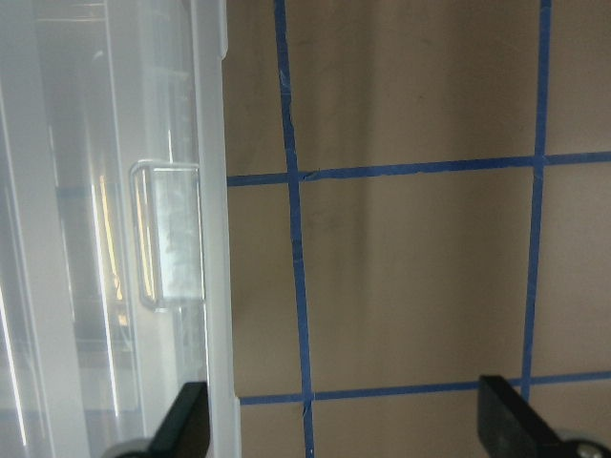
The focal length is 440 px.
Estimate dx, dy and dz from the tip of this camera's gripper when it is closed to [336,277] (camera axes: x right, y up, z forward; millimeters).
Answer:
(15, 8, 285)

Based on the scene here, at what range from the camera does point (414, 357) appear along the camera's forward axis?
0.467m

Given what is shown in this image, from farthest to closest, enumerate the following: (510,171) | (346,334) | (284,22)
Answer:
(346,334), (510,171), (284,22)

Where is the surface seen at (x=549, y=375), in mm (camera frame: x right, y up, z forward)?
(258, -162, 476)

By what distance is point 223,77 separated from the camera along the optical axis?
0.400 metres

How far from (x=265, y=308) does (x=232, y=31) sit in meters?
0.265

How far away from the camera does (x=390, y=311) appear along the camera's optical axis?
455 mm

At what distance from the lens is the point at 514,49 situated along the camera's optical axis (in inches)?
15.78

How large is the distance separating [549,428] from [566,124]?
38.3cm

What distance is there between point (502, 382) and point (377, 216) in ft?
0.982

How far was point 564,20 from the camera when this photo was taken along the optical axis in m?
0.396

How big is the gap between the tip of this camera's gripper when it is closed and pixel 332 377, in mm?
326

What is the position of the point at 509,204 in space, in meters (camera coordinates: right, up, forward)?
(0.194, 0.021, 0.433)

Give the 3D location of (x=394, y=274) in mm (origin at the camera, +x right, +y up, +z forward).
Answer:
(84, -49, 446)

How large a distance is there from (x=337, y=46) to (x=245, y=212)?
0.574 ft

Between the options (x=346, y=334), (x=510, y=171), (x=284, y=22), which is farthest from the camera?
(x=346, y=334)

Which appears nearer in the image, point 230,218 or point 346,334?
point 230,218

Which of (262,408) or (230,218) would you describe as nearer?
(230,218)

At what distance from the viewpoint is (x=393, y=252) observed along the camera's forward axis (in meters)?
0.441

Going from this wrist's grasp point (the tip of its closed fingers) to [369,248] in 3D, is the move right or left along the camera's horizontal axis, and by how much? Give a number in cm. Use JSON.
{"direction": "right", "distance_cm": 4.8}

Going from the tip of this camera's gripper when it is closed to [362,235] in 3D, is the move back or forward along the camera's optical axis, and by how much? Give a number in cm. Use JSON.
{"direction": "forward", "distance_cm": 27.7}

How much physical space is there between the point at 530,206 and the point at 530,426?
0.364 metres

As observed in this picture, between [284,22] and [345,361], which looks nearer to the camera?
[284,22]

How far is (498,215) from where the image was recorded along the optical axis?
43.5 centimetres

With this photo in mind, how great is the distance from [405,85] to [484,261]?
0.192 m

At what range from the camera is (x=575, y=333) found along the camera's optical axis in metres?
0.465

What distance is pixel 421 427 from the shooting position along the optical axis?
0.486m
